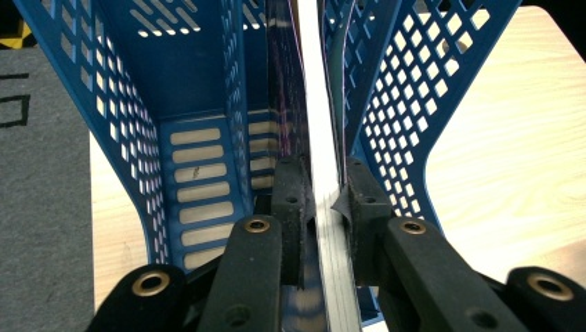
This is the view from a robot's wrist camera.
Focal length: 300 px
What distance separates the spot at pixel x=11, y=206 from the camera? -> 901mm
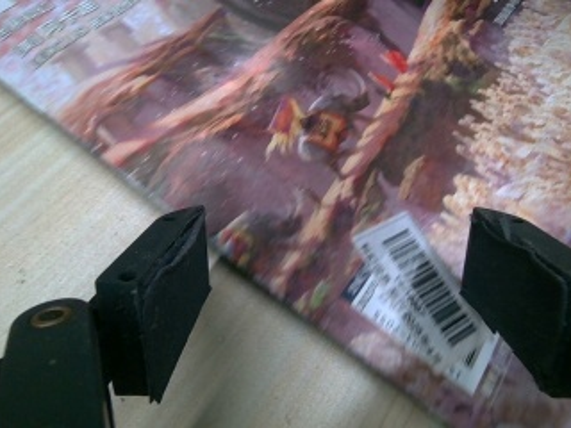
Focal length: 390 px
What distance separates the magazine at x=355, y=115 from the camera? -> 122mm
